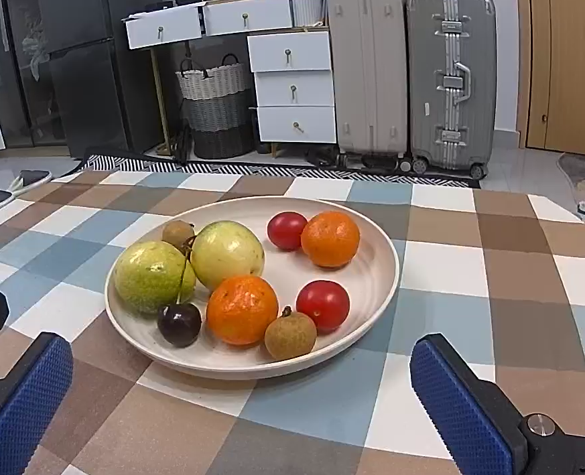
Operator: please estimate depth for pixel (43,35)
Robot: roughly 1.89 m
Operator: What's the camera's distance to pixel (159,39)?
Robot: roughly 1.61 m
Operator: How far off is pixel (242,216) from whoever took this picture?
Robot: roughly 0.35 m
Operator: What's the distance from my viewpoint to pixel (503,278)?
Robot: roughly 0.28 m
Operator: Quick one: how much further out is pixel (112,88) than pixel (490,441)?
Robot: roughly 1.76 m
Operator: Let me know the depth of pixel (216,98).
Robot: roughly 1.75 m
Operator: How far from pixel (159,39) is pixel (242,216)?
Robot: roughly 1.62 m
